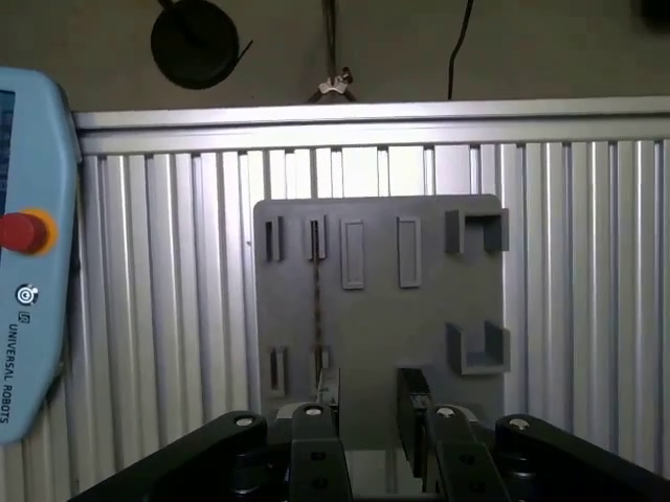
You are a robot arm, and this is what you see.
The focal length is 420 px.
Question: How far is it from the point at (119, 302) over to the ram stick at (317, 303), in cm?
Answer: roughly 17 cm

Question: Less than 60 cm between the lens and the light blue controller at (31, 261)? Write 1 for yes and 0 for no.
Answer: 1

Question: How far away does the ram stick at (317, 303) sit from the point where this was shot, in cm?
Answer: Around 35 cm.

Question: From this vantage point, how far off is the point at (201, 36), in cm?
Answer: The depth is 111 cm.

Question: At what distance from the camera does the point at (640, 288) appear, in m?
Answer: It's roughly 0.36 m from the lens.

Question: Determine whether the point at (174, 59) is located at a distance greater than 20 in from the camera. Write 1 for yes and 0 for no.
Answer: 1

